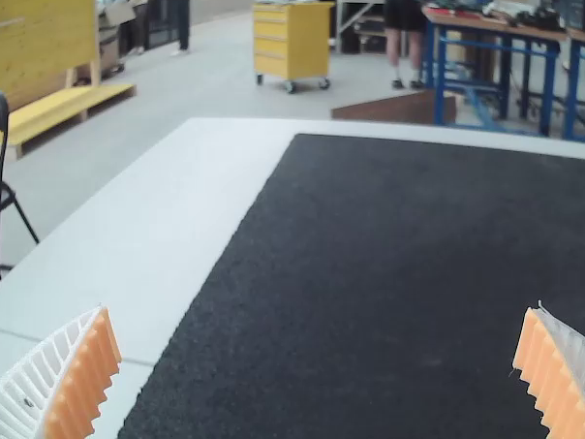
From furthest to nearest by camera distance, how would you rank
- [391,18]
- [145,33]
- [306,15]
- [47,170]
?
1. [145,33]
2. [391,18]
3. [306,15]
4. [47,170]

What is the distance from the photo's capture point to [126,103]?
4675 mm

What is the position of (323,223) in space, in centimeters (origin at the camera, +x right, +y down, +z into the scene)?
(3.7, 0.5, 63.2)

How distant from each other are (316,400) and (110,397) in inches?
6.47

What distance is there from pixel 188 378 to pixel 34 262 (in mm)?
318

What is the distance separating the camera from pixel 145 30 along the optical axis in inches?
265.14

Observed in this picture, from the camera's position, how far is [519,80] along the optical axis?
5.05m

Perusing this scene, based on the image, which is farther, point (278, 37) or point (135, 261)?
point (278, 37)

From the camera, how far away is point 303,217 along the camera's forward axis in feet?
2.12

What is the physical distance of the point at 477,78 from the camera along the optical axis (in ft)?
16.83

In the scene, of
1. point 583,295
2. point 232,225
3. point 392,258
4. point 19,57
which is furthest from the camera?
point 19,57

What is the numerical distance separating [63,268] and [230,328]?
252mm

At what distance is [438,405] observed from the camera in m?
0.36

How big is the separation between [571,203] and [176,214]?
1.832ft

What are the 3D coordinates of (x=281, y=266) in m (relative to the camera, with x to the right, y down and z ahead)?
(-0.011, 0.048, 0.543)

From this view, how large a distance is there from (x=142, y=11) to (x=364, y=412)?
284.78 inches

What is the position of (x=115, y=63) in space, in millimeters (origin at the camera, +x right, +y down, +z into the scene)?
(-2224, -1948, 6046)

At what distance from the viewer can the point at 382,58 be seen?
22.738 ft

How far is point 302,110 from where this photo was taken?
424.1 centimetres

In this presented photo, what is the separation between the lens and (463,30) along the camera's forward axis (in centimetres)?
286.9

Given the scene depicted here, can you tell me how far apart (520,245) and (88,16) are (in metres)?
5.26

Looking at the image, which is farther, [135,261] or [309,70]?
[309,70]

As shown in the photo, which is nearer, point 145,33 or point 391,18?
point 391,18
